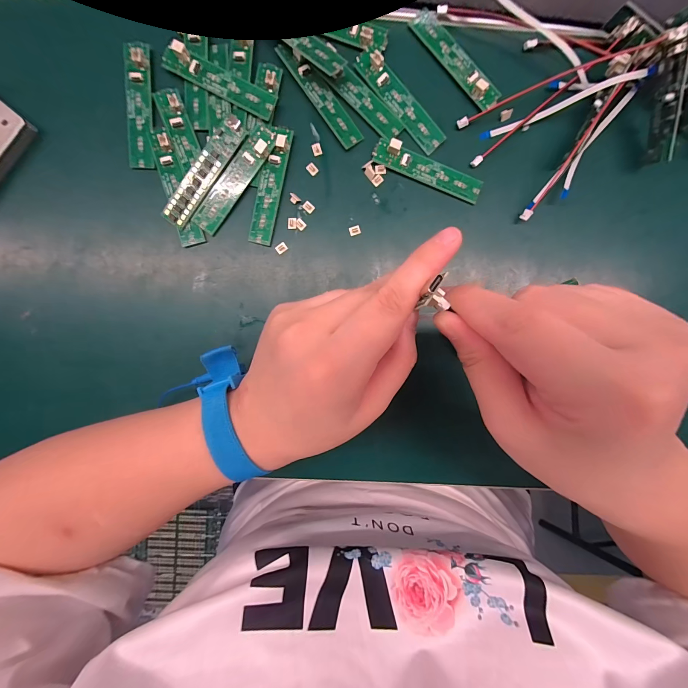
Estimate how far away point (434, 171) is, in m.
0.208
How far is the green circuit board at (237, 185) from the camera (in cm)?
20.8
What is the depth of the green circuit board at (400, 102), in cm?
20.9
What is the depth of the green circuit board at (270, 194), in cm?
21.0
